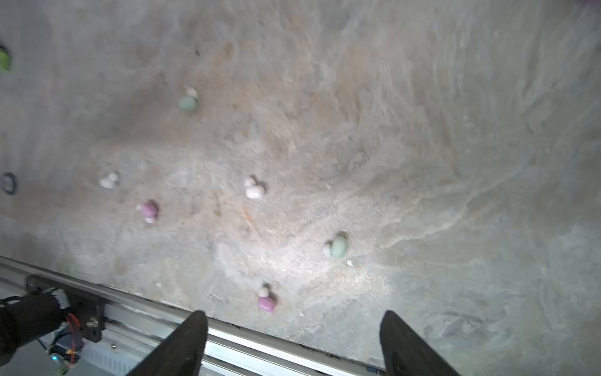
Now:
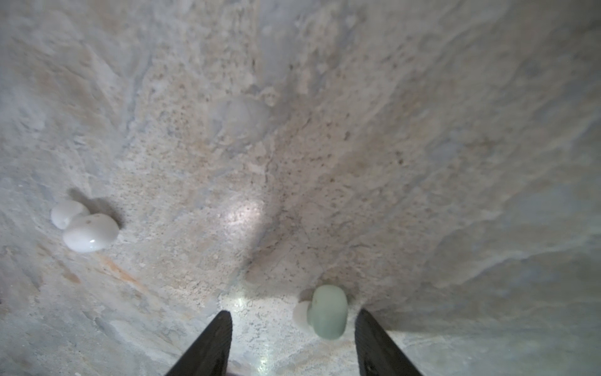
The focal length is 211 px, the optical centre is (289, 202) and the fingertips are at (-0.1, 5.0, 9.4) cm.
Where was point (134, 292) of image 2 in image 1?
[246, 227]
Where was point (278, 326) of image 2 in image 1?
[311, 259]
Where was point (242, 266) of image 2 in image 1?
[307, 223]
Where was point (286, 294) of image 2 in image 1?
[321, 241]
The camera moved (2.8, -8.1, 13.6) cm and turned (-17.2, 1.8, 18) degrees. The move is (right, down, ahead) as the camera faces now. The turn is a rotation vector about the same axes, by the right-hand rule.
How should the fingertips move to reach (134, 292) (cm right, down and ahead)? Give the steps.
In image 1: (246, 227)
Lens distortion: small
Without the rotation = (246, 227) rotated by (17.2, -1.8, -18) degrees = (239, 177)
Shift in y = 177 - 292 = -115 px
Pixels from centre = 177 - 202 = -25 px
Depth = (focal length * move down - pixels from centre * move ahead) / shift = (211 * (-8.1) - (-25) * 13.6) / (-115) = (-1709.1 - (-340)) / (-115) = -1369.1 / (-115) = 11.9 cm
Right of the camera ≈ -8.8 cm
Down from the camera ≈ 4.7 cm
Offset = (right, down, depth) - fingertips = (-8.8, 4.7, 11.9) - (-0.1, 5.0, 9.4) = (-8.7, -0.3, 2.5) cm
If I closed now, would that point be between the fingertips? no
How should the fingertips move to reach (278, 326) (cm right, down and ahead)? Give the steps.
In image 1: (311, 259)
Lens distortion: small
Without the rotation = (311, 259) rotated by (17.2, -1.8, -18) degrees = (310, 187)
Shift in y = 187 - 326 = -139 px
Pixels from centre = 187 - 202 = -15 px
Depth = (focal length * move down - pixels from centre * move ahead) / shift = (211 * (-8.1) - (-15) * 13.6) / (-139) = (-1709.1 - (-204)) / (-139) = -1505.1 / (-139) = 10.8 cm
Right of the camera ≈ -0.6 cm
Down from the camera ≈ 5.8 cm
Offset = (right, down, depth) - fingertips = (-0.6, 5.8, 10.8) - (-0.1, 5.0, 9.4) = (-0.5, 0.8, 1.4) cm
If I closed now, would that point be between the fingertips? maybe
